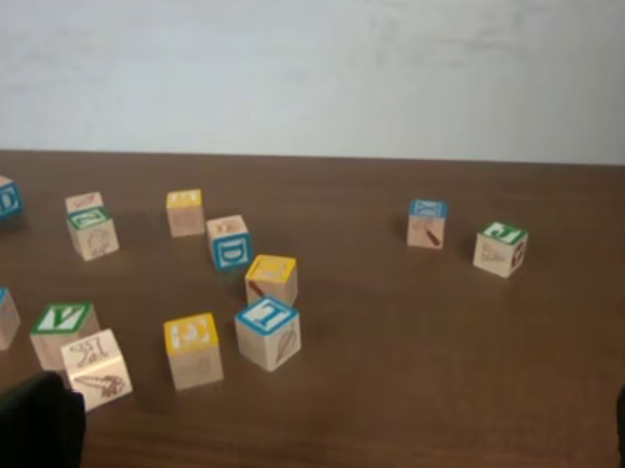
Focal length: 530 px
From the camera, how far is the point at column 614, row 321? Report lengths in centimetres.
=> 36.5 centimetres.
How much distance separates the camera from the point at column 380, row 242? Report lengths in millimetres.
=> 463 millimetres, roughly.
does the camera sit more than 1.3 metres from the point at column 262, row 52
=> no
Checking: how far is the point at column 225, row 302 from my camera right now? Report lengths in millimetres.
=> 398 millimetres.
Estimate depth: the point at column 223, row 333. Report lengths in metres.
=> Estimated at 0.369 metres.
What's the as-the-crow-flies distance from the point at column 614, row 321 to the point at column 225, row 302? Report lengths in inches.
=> It comes to 11.0 inches.
